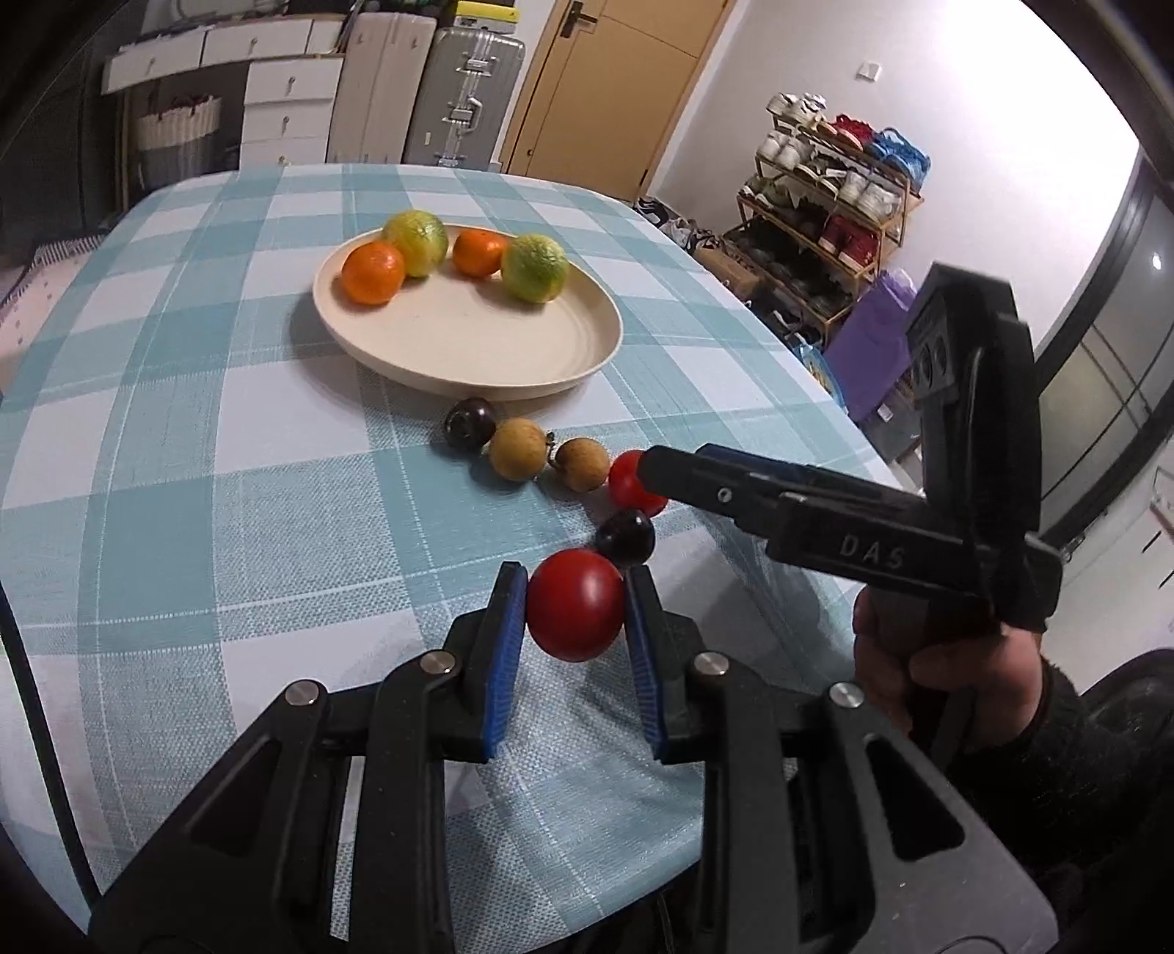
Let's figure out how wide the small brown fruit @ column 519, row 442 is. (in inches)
1.3 in
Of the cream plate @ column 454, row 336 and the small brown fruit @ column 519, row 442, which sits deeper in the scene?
My answer is the cream plate.
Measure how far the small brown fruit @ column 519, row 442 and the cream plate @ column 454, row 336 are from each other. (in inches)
Best guess: 5.3 in.
